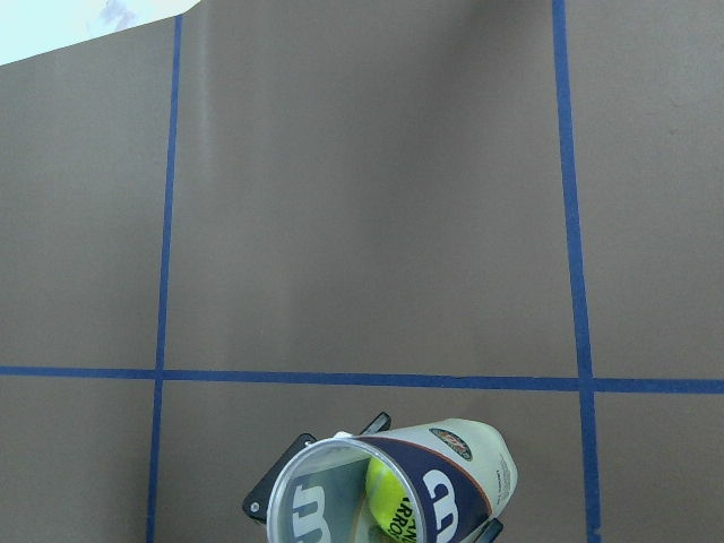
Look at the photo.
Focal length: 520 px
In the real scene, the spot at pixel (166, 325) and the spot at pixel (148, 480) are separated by 15.3 cm, point to point.
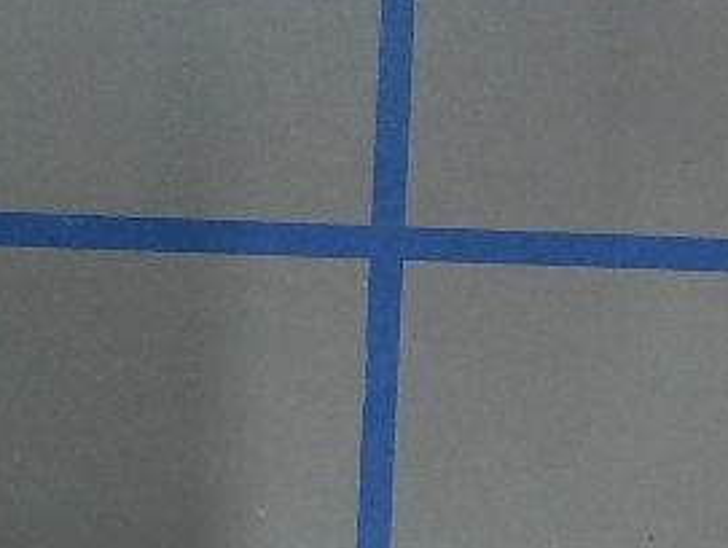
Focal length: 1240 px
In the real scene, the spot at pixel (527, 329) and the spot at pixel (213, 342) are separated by 9.4 cm, point to point.
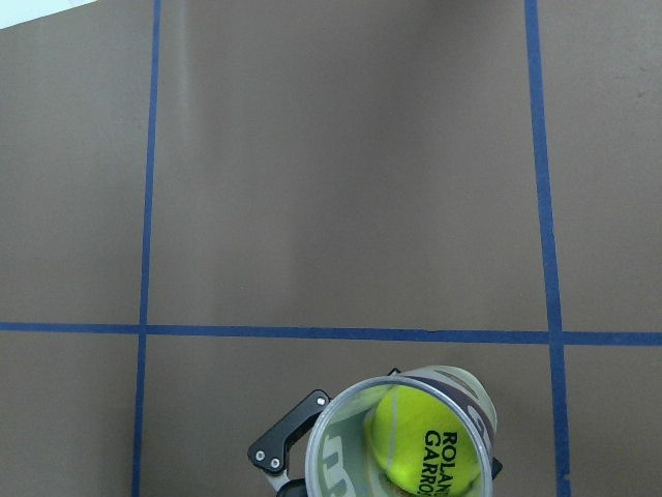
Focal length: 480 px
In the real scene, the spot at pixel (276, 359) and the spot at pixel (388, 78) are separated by 29.0 cm, point to point.
